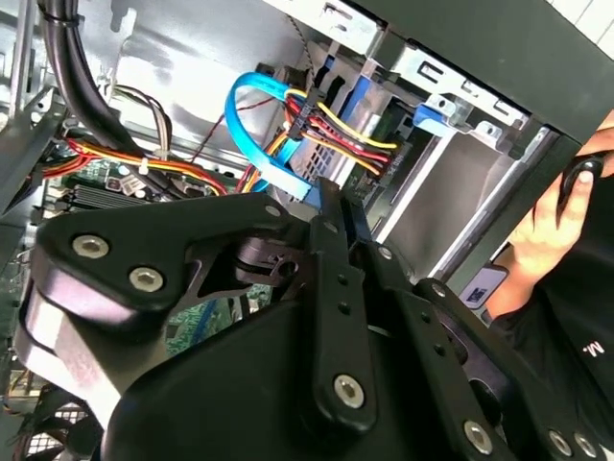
closer to camera (the surface at (602, 263) vs the surface at (200, 15)): the surface at (200, 15)
depth of the surface at (569, 86): 172 millimetres
the surface at (540, 396) observed depth: 89 millimetres
the surface at (405, 137) observed depth: 187 millimetres
depth at the surface at (81, 281): 64 millimetres
range the surface at (569, 86) to the surface at (540, 396): 148 millimetres
the surface at (399, 25) camera range: 137 millimetres
